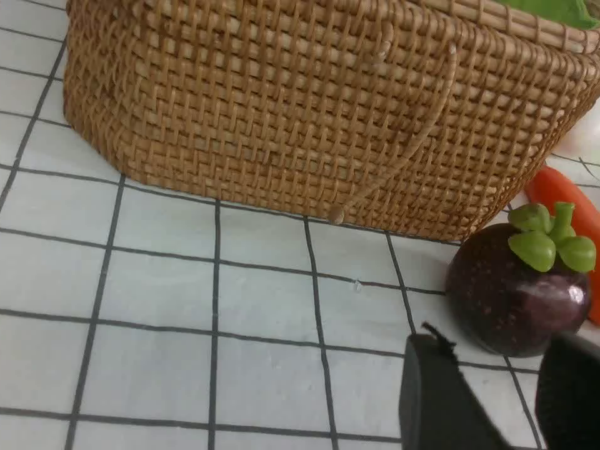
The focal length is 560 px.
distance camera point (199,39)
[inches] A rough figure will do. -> 9 inches
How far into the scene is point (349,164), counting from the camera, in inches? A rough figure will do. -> 10 inches
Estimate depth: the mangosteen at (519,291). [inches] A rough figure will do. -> 10 inches
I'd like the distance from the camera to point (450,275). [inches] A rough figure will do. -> 11 inches
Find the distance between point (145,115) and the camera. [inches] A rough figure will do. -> 10 inches
